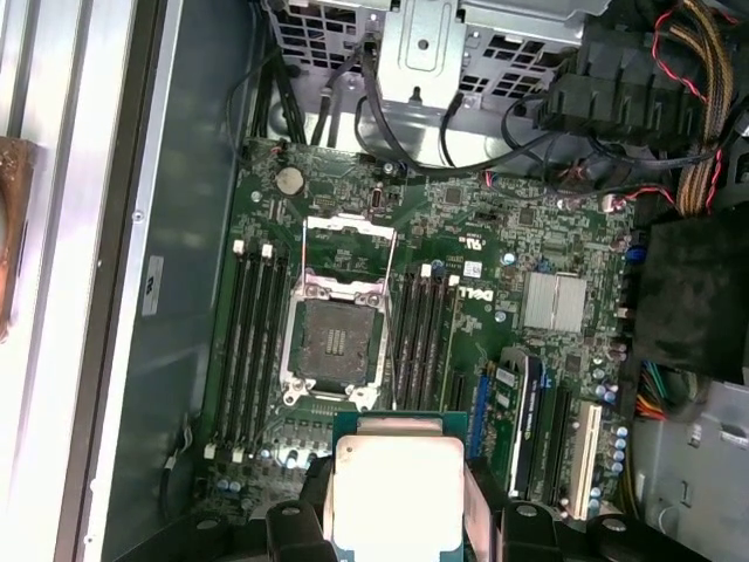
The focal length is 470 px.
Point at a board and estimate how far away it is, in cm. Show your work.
Pixel: (474, 242)
Opposite edges: (216, 325), (614, 382)
Size in the image = √((614 - 216)² + (382 - 325)²) = 402 px
Real size ≈ 30.3 cm
Depth = focal length · real size / size in the image = 470 · 30.3 / 402 = 35.4 cm
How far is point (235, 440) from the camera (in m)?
0.337
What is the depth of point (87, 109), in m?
0.361
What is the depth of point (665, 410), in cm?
30.6
